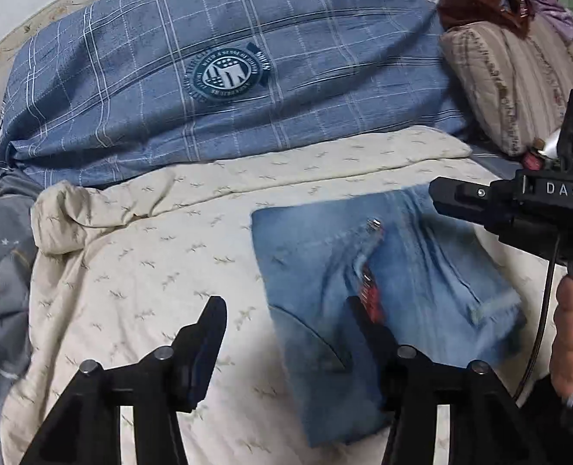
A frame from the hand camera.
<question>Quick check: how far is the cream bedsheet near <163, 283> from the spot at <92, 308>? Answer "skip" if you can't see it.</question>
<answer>0.104 meters</answer>
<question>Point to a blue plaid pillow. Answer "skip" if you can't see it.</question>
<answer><219, 71></answer>
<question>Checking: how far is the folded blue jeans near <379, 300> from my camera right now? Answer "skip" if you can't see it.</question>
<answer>0.186 meters</answer>
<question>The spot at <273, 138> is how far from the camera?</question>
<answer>0.455 meters</answer>
